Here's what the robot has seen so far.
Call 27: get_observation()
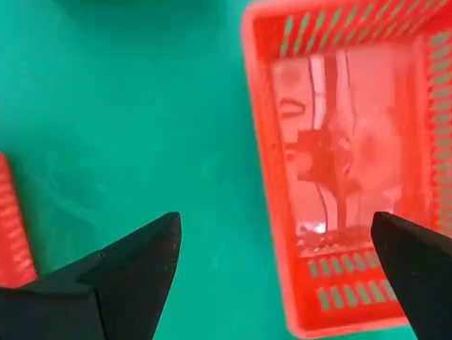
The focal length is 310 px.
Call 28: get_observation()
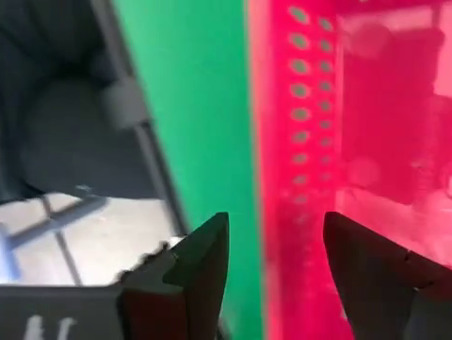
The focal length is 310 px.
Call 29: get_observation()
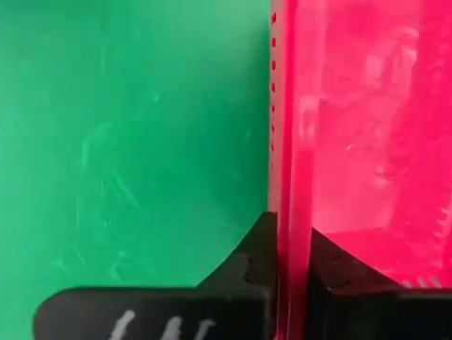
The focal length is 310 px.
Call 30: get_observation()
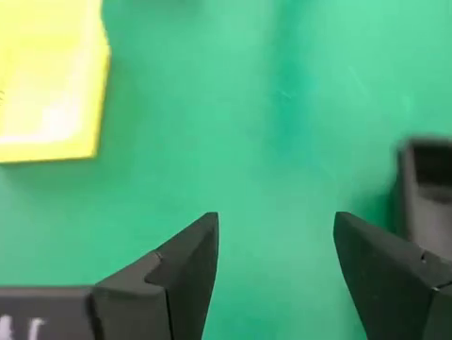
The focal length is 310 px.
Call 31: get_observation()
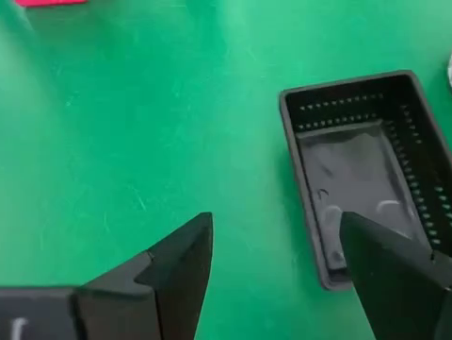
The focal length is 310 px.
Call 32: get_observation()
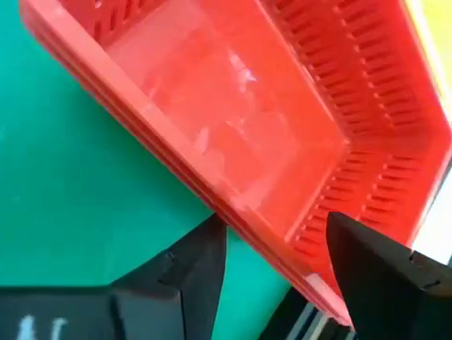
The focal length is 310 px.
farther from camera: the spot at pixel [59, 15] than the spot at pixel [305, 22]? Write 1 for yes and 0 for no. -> 0
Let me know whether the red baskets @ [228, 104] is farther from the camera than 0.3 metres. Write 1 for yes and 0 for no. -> 0
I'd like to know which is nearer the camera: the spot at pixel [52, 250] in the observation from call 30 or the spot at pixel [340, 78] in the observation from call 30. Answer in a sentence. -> The nearer one is the spot at pixel [52, 250] in the observation from call 30.
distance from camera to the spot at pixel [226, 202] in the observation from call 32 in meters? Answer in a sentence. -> That's 0.094 metres.
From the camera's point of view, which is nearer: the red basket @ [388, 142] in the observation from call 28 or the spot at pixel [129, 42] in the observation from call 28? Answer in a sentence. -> The nearer one is the red basket @ [388, 142] in the observation from call 28.
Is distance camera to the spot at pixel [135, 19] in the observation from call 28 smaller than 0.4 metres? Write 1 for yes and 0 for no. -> 1
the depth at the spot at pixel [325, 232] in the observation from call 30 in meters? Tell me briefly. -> Around 0.237 metres.
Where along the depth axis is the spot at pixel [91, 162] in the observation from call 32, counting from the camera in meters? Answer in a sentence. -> It's roughly 0.136 metres from the lens.
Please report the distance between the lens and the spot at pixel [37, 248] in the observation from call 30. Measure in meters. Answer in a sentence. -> It's roughly 0.253 metres from the lens.
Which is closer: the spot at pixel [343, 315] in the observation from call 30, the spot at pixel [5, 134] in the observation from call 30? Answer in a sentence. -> It looks like the spot at pixel [343, 315] in the observation from call 30 is nearer.
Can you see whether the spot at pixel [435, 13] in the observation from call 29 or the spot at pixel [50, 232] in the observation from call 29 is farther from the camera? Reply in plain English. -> The spot at pixel [50, 232] in the observation from call 29, I'd say.
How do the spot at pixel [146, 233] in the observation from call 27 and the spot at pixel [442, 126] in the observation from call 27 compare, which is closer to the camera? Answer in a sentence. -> The spot at pixel [146, 233] in the observation from call 27 is the nearer one.
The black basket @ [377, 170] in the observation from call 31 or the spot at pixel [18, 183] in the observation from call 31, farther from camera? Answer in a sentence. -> The spot at pixel [18, 183] in the observation from call 31 is deeper.
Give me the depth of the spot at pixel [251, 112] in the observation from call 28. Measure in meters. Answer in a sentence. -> It's roughly 0.155 metres from the lens.
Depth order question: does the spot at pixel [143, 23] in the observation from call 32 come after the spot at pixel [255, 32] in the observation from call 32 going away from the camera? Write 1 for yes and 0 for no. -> 0
